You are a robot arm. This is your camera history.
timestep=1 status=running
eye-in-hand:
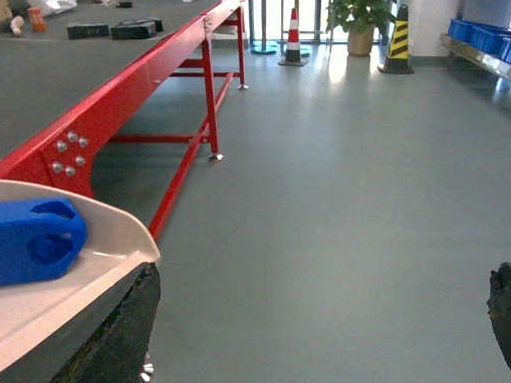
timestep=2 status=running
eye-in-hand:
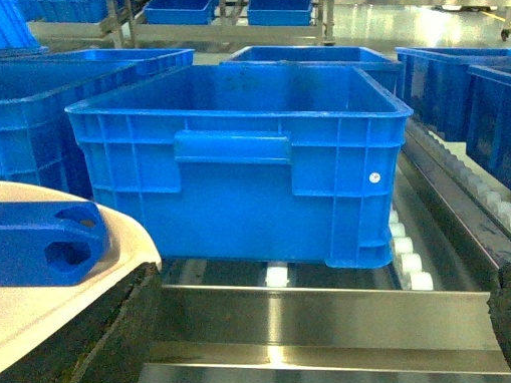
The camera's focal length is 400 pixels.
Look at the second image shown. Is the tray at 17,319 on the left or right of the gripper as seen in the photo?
left
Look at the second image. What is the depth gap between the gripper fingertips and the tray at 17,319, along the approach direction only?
9.1 cm
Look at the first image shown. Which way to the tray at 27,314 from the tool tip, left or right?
left
